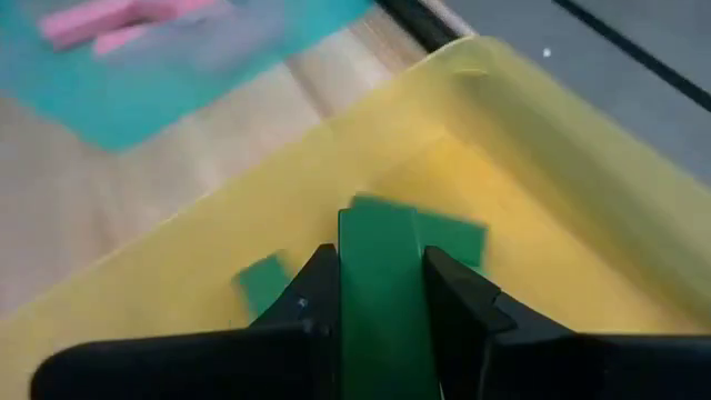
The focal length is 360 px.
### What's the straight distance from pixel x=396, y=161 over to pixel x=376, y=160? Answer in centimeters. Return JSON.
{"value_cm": 1.3}

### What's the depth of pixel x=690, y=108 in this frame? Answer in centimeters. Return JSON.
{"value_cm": 104.1}

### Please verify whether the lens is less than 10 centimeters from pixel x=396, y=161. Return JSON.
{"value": false}

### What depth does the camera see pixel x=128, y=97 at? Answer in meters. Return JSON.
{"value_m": 0.248}

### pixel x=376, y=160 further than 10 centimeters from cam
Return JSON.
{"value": true}

